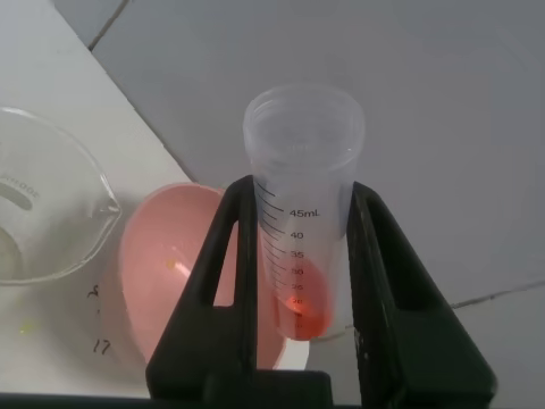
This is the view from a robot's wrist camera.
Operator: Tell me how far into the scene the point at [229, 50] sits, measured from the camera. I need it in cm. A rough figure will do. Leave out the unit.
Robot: 30
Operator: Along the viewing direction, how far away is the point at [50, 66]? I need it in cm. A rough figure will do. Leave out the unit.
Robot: 31
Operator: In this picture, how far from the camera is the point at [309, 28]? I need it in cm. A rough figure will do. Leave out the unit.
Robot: 28
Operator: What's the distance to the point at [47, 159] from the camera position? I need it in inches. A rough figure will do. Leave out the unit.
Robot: 7
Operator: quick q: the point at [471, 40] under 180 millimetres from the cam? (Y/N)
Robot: N
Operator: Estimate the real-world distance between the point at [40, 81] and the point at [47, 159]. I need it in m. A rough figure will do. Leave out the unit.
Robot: 0.16
